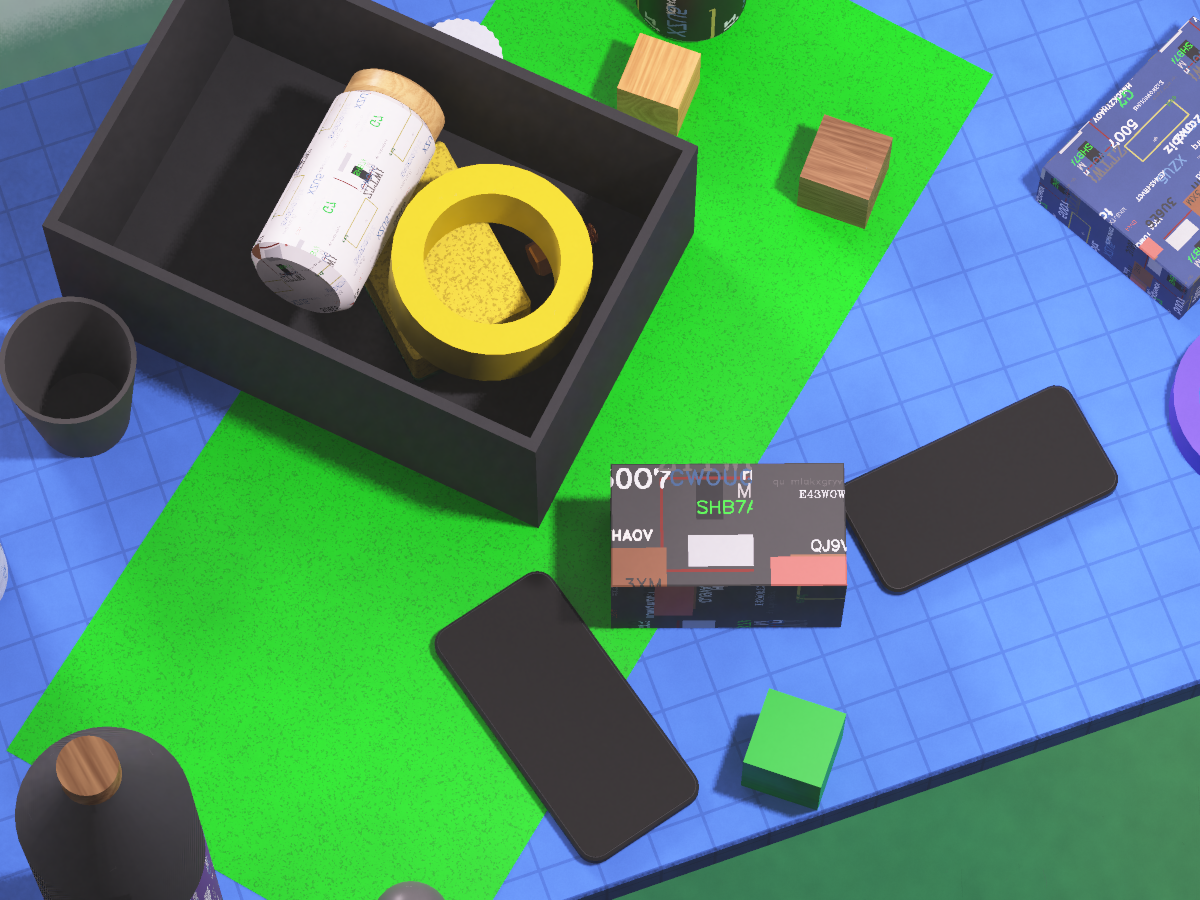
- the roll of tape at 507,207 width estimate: 0.11 m
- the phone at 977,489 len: 0.15 m
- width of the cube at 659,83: 0.04 m
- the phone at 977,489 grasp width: 0.07 m
